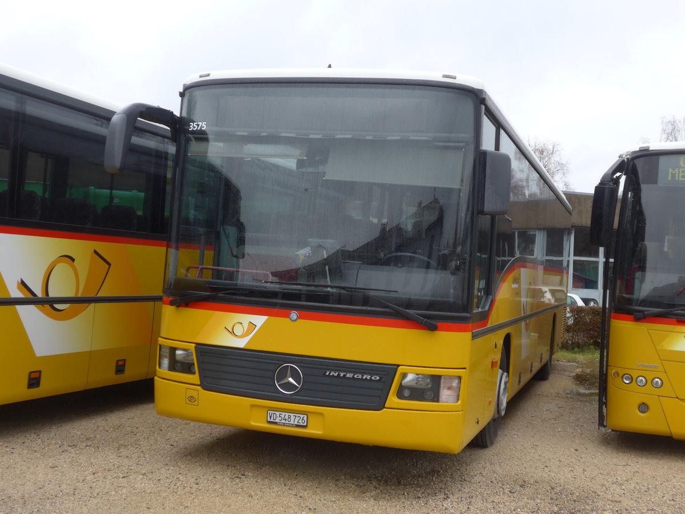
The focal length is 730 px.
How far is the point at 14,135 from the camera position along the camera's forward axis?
6473 millimetres

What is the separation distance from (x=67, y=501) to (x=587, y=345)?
14457 millimetres

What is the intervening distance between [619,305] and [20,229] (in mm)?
5619

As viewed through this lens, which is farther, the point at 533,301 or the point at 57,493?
the point at 533,301

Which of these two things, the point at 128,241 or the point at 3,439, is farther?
the point at 128,241

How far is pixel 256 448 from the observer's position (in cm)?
653

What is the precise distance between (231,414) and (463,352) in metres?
1.77

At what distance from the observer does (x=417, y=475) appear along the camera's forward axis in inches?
235

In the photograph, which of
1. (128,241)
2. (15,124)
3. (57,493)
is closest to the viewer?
(57,493)

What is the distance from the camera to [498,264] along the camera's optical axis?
6.37 m

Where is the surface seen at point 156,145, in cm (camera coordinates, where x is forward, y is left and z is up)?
(834, 212, 127)

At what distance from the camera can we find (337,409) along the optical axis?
205 inches

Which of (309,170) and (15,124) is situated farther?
(15,124)

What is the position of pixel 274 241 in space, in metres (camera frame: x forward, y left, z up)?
(5.38, 0.50, 0.11)

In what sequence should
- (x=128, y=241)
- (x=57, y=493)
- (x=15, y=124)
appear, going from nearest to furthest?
1. (x=57, y=493)
2. (x=15, y=124)
3. (x=128, y=241)

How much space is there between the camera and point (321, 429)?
17.3 feet

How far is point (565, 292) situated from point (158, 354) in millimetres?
9027

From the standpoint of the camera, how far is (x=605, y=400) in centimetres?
747

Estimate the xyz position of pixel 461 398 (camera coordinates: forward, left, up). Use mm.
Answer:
(5176, -842, -1004)

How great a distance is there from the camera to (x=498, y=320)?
21.2 feet

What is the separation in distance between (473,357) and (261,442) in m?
2.38

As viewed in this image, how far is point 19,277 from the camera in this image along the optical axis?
652 centimetres

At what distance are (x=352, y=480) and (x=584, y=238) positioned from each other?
2733cm
